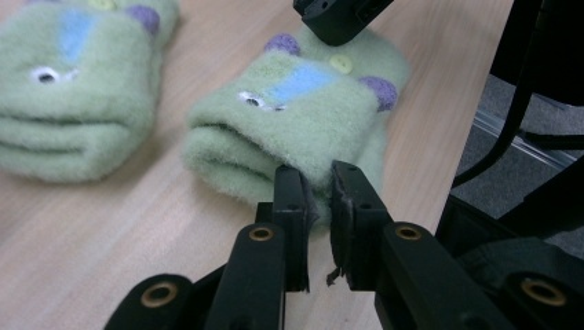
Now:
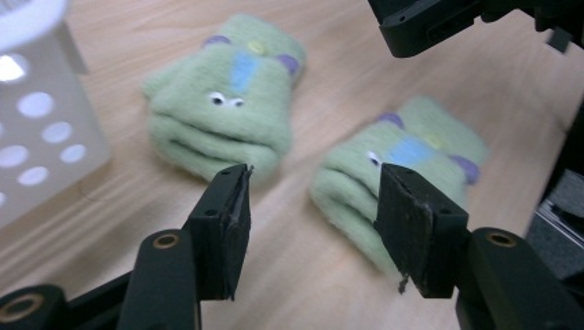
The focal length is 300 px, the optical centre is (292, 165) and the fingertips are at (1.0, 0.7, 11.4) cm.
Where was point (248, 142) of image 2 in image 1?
[87, 122]
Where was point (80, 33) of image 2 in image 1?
out of view
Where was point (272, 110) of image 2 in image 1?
[116, 76]
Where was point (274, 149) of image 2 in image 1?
[125, 124]
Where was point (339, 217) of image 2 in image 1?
[228, 182]
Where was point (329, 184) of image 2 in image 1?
[198, 145]
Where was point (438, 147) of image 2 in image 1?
[348, 70]
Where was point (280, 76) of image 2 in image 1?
[129, 32]
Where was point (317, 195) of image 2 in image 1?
[190, 164]
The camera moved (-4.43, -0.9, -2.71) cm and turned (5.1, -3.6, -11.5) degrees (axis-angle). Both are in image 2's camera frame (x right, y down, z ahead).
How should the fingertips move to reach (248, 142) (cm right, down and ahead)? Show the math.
Same point in image 1: (87, 122)
Lens distortion: small
Without the rotation = (87, 122) rotated by (-5.1, 3.6, 11.5) degrees = (125, 114)
Disparity in x = 125 - 248 = -123 px
Pixels from centre = 125 - 292 = -167 px
Depth = (focal length * move right - pixels from centre * move ahead) / disparity = (300 * (-4.43) - (-167) * (-2.71)) / (-123) = (-1329 - 452.57) / (-123) = -1781.57 / (-123) = 14.5 cm
Right of the camera = (x - centre x) * depth / focal length = (248 - 292) * 14.5 / 300 = -2.1 cm
Down from the camera = (y - centre y) * depth / focal length = (142 - 165) * 14.5 / 300 = -1.1 cm
From the fingertips = (right, down, depth) - fingertips = (-2.1, -1.1, 14.5) - (1.0, 0.7, 11.4) = (-3.1, -1.8, 3.1) cm
Between the fingers? no
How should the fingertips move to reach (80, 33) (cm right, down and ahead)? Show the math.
Same point in image 1: out of view, so can't triangulate
Depth ~ 18.0 cm
Right of the camera ~ -12.9 cm
Down from the camera ~ -8.0 cm
From the fingertips = (right, down, depth) - fingertips = (-12.9, -8.0, 18.0) - (1.0, 0.7, 11.4) = (-13.9, -8.7, 6.6) cm
Between the fingers? no
